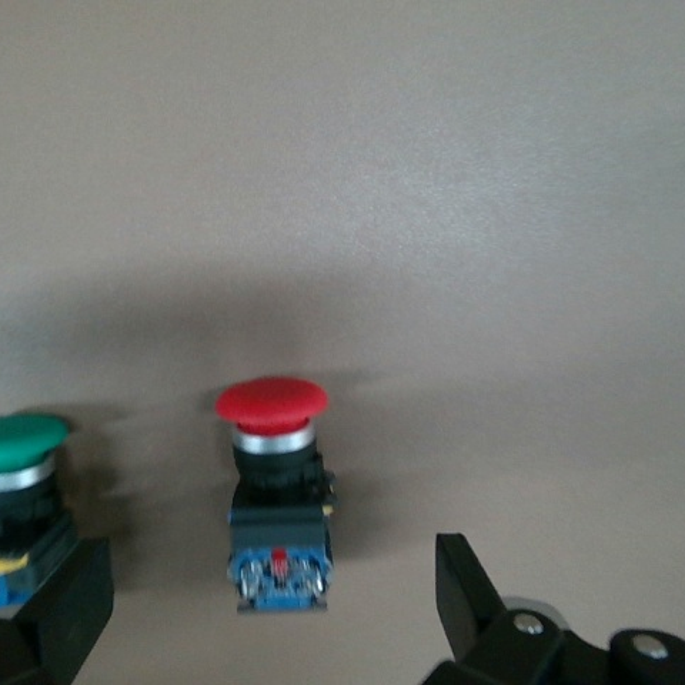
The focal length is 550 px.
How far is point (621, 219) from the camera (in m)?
0.203
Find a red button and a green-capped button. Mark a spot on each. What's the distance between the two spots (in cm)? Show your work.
Red button: pixel (276, 406), depth ≈ 18.8 cm
Green-capped button: pixel (3, 443), depth ≈ 18.7 cm
Gap across the image ≈ 9.4 cm
Depth gap = 18.8 − 18.7 = 0.1 cm
Straight-line distance = √(gap across the image² + depth gap²) = √(9.4² + 0.1²) = 9.4 cm
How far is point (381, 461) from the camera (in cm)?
21.7
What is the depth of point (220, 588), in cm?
22.5
